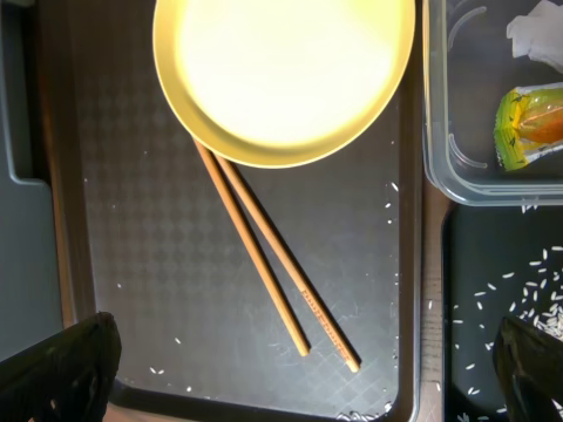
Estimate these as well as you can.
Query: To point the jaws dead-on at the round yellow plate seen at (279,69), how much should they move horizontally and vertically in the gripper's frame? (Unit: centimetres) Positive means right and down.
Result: -1.7, -4.9
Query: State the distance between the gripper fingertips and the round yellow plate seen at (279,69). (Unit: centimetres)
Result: 22.9
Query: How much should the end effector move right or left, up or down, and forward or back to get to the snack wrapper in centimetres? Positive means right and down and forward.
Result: +14.5, -3.0, +15.1
